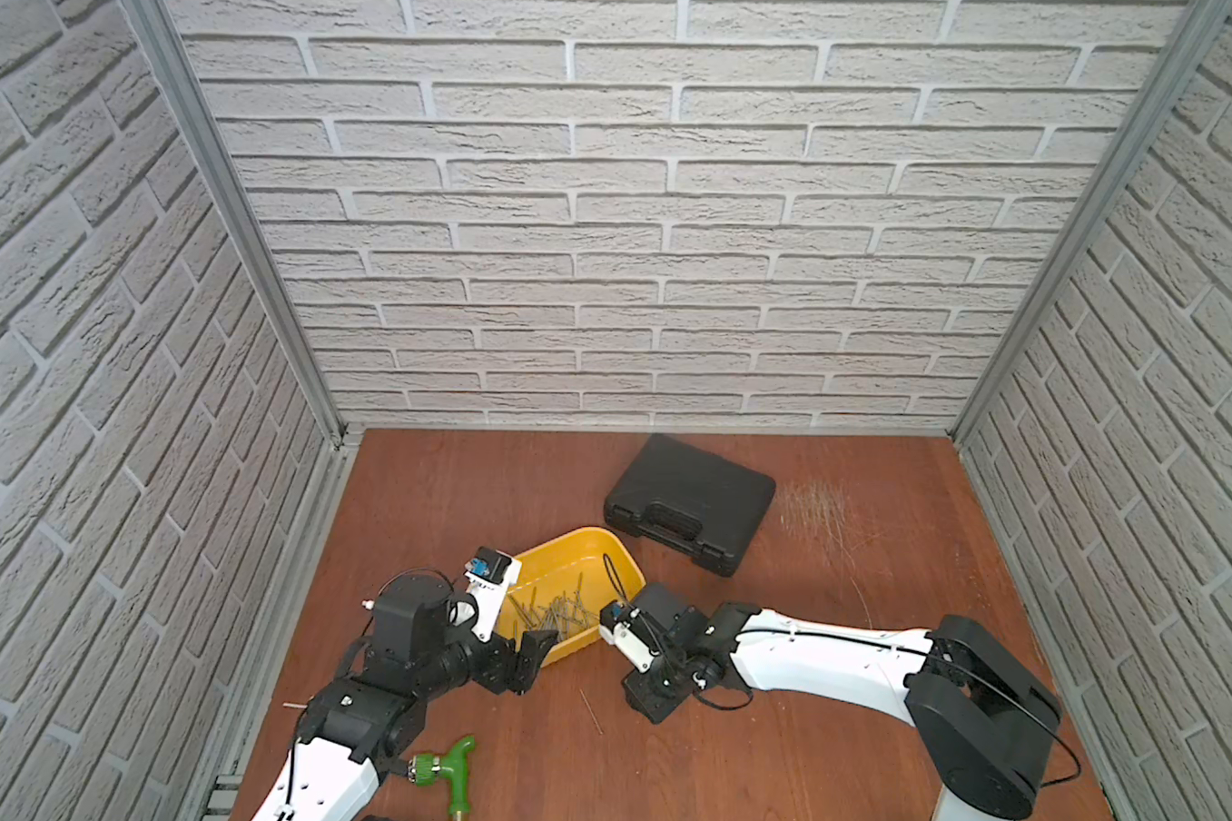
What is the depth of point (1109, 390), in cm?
90.2
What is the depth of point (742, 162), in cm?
89.0
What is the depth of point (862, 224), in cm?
96.0
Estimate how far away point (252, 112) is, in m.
0.84
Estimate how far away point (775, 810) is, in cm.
82.3
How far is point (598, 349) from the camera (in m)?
1.14
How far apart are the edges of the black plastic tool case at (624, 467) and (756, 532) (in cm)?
24.1
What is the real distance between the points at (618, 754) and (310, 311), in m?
0.84
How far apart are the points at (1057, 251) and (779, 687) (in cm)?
81.3
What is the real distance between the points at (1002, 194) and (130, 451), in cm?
116.5
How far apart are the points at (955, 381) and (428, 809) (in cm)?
109.3
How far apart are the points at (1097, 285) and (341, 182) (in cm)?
107.0
